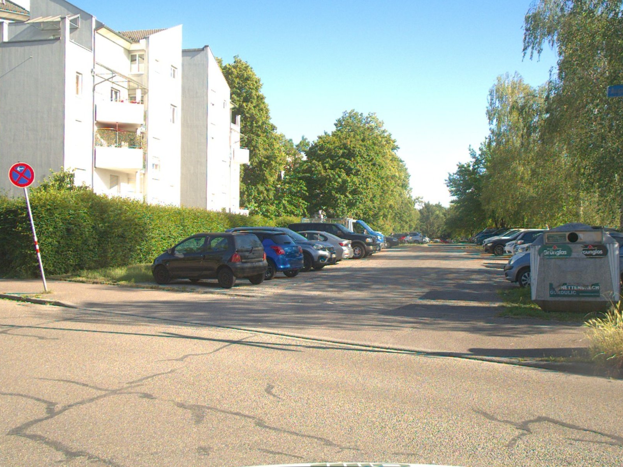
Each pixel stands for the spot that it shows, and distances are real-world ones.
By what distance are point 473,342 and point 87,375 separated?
5542 millimetres

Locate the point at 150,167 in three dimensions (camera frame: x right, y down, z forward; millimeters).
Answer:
(-10918, -4292, 42879)

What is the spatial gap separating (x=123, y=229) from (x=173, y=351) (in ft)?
55.2

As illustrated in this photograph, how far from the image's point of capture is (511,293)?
14864 millimetres

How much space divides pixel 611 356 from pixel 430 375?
2.40 meters

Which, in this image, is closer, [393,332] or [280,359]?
[280,359]

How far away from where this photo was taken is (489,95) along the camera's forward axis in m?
53.2

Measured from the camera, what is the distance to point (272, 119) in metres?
74.0

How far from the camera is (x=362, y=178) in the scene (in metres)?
77.4

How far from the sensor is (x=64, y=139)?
1431 inches

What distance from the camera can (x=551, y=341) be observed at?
9.13 metres

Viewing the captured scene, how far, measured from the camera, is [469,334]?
32.8 ft

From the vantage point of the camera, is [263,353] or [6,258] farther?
[6,258]

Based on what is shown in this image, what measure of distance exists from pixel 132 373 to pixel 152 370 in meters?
0.22

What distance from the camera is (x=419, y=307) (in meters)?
13.0

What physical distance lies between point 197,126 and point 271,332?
44.2 m

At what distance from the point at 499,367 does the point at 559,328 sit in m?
2.79

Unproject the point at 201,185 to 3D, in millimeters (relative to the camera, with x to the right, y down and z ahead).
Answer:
(-9202, -3863, 52592)

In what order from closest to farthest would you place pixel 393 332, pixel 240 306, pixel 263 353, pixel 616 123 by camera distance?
pixel 263 353 < pixel 393 332 < pixel 240 306 < pixel 616 123

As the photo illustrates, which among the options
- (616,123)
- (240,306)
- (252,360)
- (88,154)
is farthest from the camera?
(88,154)

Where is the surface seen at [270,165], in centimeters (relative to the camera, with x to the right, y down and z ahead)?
(-460, -734, 7096)

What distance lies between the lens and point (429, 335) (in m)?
10.1

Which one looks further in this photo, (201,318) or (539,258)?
(201,318)
